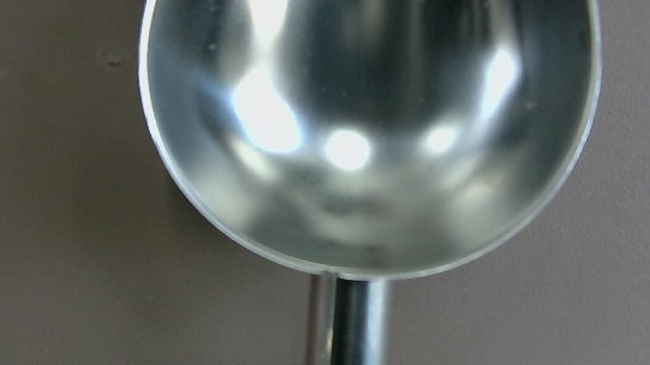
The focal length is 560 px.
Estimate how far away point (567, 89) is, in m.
0.15
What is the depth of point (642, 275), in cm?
16.1
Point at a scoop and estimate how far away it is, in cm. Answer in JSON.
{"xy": [370, 37], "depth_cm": 14.9}
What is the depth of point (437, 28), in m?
0.15
